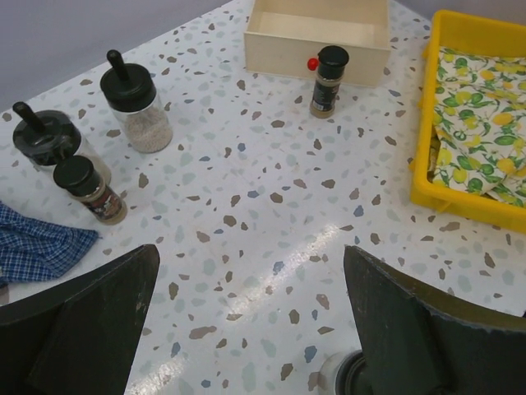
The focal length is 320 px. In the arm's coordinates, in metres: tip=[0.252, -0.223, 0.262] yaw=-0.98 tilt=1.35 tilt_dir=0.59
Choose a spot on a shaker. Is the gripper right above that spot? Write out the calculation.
Shaker: at (126, 84)
Spot straight below the gripper: (260, 327)
Gap right in the picture ≈ -0.161 m
Gap up in the picture ≈ 0.259 m
Picture right, in the arm's axes = (cos(yaw), sin(yaw)) = (cos(-0.98), sin(-0.98)) = (0.557, -0.830)
Picture up, in the arm's axes = (-sin(yaw), cos(yaw)) = (0.830, 0.557)
Move = gap right × picture right + gap up × picture up = -0.161 × (0.557, -0.830) + 0.259 × (0.830, 0.557) = (0.125, 0.278) m
Target = tip + move = (0.252, -0.223) + (0.125, 0.278) = (0.377, 0.055) m
Length of the move = √(0.125² + 0.278²) = 0.305 m
Lined up (within 0.02 m)? 0.305 ≥ 0.02, so no
